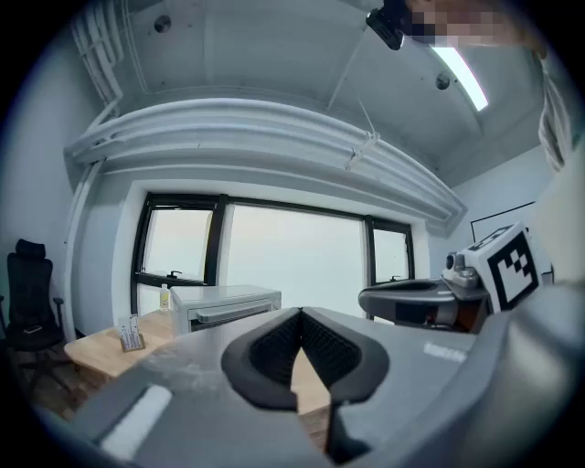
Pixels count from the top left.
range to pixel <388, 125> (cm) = 103.8
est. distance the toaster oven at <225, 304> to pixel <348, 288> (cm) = 139.3
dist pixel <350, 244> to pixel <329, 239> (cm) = 27.9
